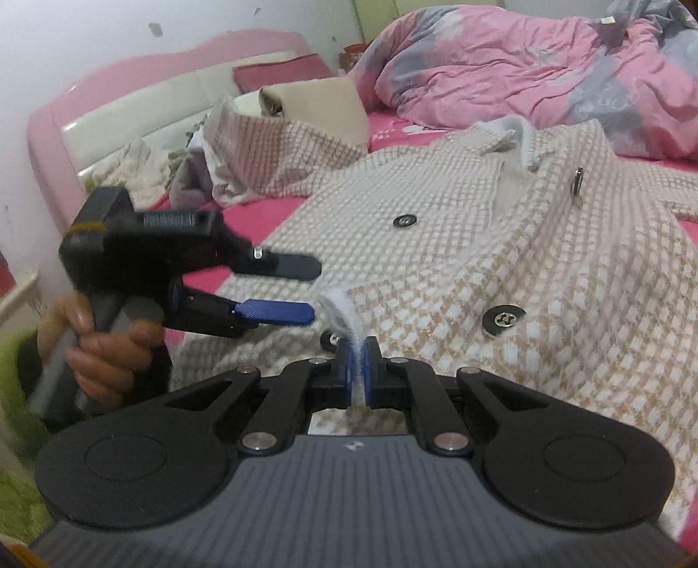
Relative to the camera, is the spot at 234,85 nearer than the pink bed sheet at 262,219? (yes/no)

No.

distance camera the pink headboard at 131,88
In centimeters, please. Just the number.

90.1

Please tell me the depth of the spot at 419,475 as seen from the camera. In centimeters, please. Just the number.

5.0

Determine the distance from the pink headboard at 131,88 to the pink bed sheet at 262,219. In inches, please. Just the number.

41.9

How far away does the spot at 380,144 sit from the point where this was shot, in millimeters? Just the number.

743

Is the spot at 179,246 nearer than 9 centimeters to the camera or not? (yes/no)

No.

